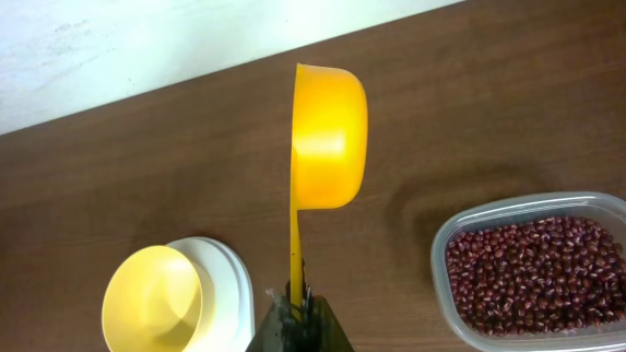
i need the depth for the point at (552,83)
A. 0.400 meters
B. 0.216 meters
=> A
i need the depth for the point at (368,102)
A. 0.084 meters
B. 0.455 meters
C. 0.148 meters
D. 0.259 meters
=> B
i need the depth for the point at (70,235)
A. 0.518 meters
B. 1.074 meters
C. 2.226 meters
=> A
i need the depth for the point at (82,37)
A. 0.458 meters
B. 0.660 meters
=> A
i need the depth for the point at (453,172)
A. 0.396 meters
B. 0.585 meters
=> A
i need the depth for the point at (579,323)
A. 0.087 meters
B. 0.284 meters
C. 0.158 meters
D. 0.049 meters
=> B
